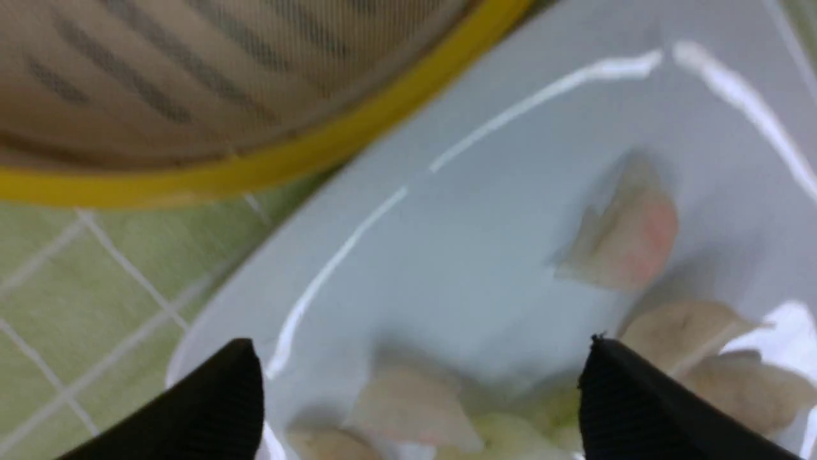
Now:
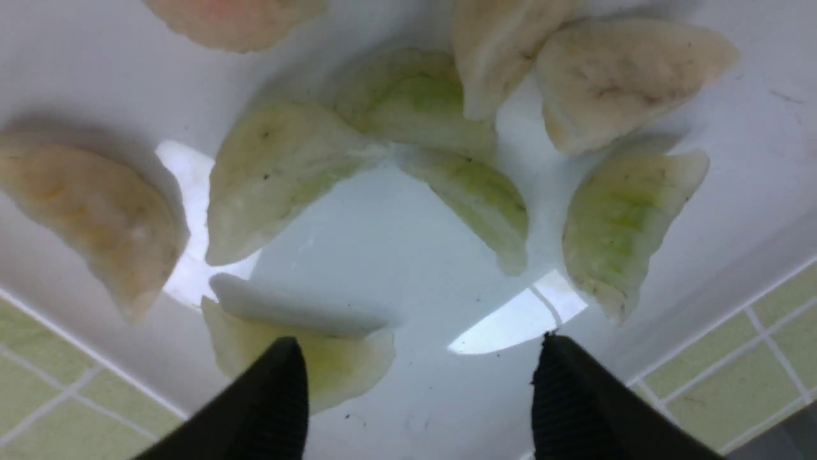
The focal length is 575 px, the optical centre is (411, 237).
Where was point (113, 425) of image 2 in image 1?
out of view
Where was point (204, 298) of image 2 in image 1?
out of view
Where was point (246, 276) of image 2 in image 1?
out of view
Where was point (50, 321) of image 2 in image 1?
out of view
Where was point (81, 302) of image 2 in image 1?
out of view
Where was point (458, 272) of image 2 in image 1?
out of view
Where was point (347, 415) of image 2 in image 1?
out of view
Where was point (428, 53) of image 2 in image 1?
hidden
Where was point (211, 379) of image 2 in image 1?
out of view
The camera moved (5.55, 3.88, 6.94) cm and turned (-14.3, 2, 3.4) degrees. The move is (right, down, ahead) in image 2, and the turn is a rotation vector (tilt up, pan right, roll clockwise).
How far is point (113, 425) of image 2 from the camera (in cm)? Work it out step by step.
Match in image 1: out of view, so can't triangulate
Estimated depth ~ 17.8 cm
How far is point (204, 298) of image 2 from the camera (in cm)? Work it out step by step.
Match in image 1: out of view, so can't triangulate
Estimated depth ~ 16.3 cm
